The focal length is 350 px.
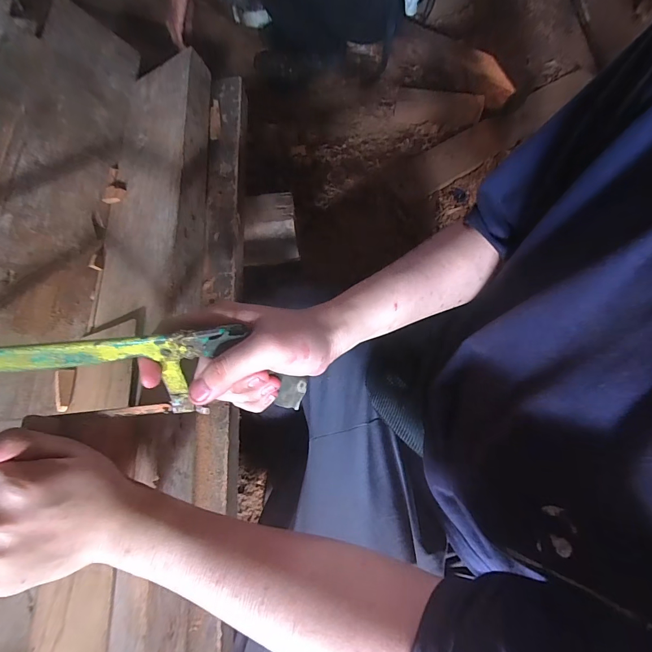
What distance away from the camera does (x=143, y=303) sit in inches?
17.14

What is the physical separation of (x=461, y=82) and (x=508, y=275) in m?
0.871

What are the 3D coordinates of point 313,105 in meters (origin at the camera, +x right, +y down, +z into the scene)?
(-0.036, -0.662, 1.056)

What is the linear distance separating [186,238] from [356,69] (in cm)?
94.7

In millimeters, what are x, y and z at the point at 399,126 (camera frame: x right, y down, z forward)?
(207, -564, 994)

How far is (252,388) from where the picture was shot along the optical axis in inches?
10.89

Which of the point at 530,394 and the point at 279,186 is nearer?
the point at 530,394

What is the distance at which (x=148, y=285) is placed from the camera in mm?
445

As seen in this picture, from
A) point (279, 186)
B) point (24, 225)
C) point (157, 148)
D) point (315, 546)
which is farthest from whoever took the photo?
point (279, 186)

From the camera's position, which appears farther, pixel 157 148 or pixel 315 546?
pixel 157 148

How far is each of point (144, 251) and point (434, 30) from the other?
3.498 ft

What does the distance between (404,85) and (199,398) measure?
1.087 m

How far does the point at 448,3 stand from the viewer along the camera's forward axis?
105.2 centimetres

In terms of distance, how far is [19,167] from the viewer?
0.474m

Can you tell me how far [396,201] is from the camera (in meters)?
0.876

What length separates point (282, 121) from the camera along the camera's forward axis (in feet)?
3.353

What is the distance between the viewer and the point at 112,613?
31.5 centimetres

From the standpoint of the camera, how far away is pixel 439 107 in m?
0.950

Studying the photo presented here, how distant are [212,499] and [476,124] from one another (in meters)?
1.058

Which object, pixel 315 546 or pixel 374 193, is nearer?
pixel 315 546

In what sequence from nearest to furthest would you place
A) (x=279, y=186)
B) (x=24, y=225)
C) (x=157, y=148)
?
(x=24, y=225)
(x=157, y=148)
(x=279, y=186)

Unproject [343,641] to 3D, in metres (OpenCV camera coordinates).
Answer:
(0.012, 0.206, 0.230)

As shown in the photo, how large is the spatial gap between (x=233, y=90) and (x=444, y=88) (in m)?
0.610
